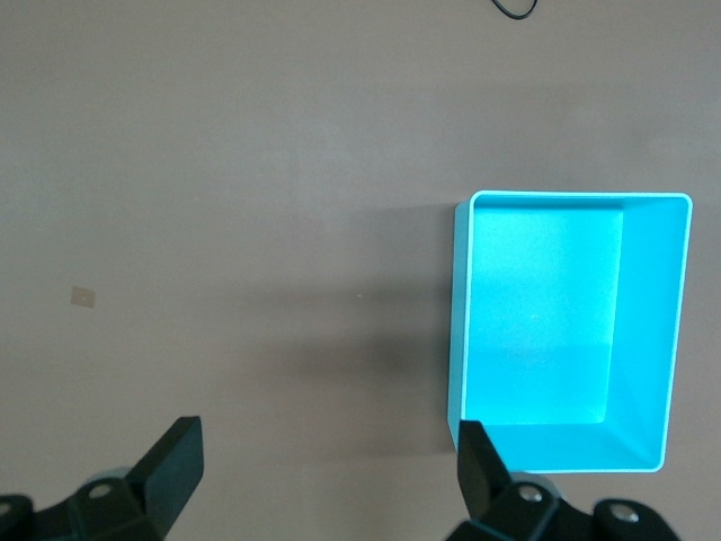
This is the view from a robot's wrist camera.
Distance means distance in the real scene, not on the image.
A straight line from the point at <303, 381> to the point at <623, 50> would be 58.5 cm long.
A straight line from the point at <423, 316> to the point at <205, 269> would be 28.7 cm long.
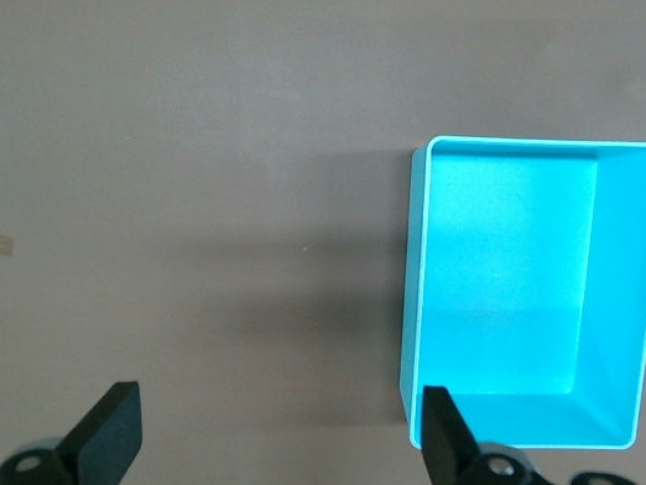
A straight line from the point at <83, 140> to the point at <626, 280> would be 61.8 cm long.
A straight line from the point at <57, 287> to the point at <145, 379> would be 15.1 cm long.
